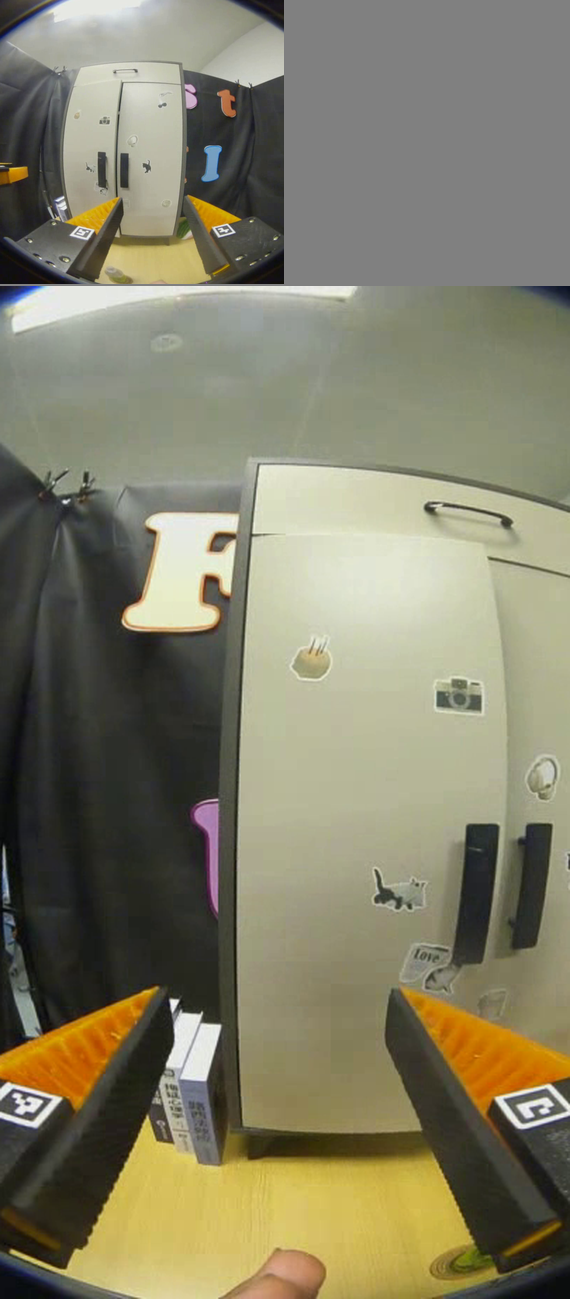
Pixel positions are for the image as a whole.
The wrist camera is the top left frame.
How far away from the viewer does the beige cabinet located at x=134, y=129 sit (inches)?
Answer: 18.9 in.
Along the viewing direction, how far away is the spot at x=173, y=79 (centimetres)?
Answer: 51.9 cm.
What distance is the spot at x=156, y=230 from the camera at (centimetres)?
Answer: 45.5 cm.
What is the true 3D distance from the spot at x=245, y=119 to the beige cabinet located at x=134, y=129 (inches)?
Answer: 39.5 in.
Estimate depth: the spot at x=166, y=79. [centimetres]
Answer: 52.1 cm.
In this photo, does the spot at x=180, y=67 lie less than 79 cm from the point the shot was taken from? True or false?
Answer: True.
